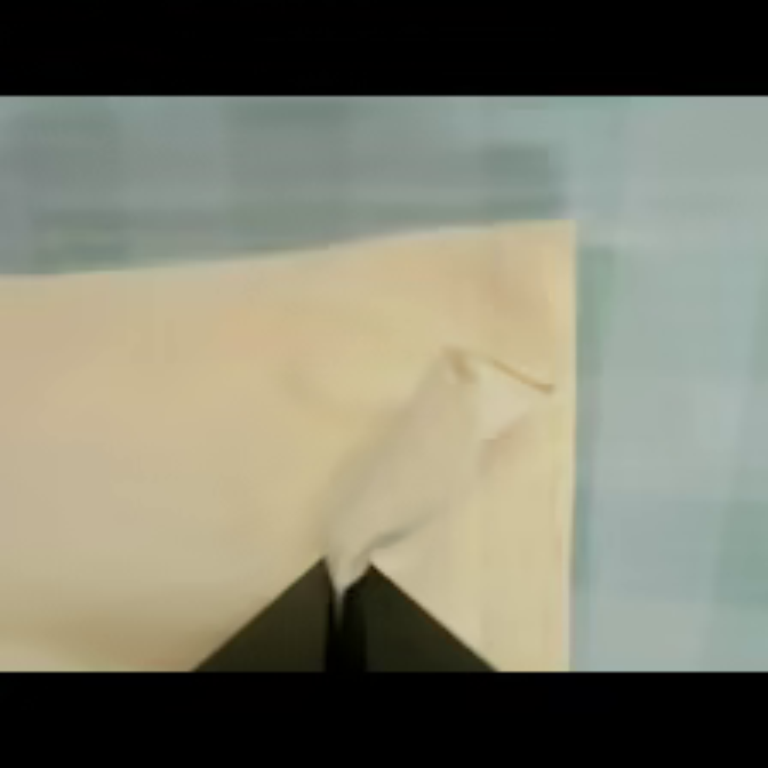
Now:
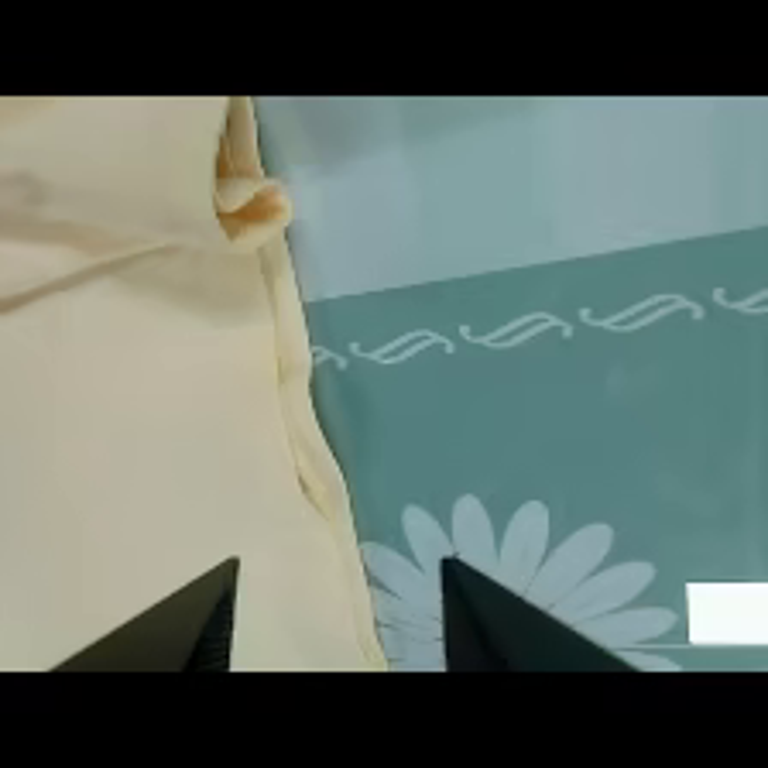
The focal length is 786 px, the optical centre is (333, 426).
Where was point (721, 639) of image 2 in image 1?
out of view
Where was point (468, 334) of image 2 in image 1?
out of view
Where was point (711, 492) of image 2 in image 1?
out of view
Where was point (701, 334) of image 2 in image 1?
out of view
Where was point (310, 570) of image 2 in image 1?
out of view
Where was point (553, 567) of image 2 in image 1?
out of view
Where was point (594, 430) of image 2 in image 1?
out of view
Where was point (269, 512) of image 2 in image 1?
out of view
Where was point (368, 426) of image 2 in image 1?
out of view
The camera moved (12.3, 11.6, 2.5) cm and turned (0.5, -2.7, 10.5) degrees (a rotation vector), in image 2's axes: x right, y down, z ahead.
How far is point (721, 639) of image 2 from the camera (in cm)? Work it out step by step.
Same point in image 1: out of view, so can't triangulate
Depth ≈ 26.6 cm
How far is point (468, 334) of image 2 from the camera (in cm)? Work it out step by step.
Same point in image 1: out of view, so can't triangulate
Depth ≈ 25.0 cm
